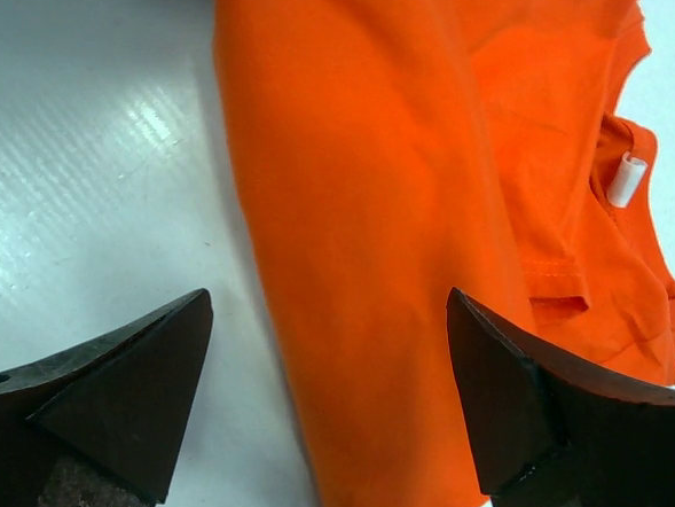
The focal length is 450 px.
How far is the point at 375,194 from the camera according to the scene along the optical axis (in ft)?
0.539

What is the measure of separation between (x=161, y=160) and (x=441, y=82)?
0.360ft

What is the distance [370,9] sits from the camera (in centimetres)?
15.9

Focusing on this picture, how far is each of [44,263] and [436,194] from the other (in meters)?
0.143

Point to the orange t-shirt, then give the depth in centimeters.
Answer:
(356, 203), 16.3 centimeters

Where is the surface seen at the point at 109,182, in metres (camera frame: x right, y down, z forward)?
(-0.082, -0.026, 0.162)

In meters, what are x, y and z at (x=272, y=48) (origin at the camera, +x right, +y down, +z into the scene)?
(-0.022, -0.069, 0.151)

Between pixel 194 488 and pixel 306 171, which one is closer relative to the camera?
pixel 306 171

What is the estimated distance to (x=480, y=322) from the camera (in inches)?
4.52

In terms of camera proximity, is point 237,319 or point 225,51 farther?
point 237,319

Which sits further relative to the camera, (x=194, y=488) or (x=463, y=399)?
(x=194, y=488)

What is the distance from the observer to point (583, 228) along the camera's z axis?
0.798 ft

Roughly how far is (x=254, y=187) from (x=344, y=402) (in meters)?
0.087

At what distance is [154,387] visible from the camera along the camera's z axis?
108 mm

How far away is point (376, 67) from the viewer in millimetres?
163

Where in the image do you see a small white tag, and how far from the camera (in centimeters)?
[626, 180], 24.0 centimeters

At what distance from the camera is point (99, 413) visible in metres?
0.084

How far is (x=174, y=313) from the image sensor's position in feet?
0.399

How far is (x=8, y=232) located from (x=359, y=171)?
12.1 cm
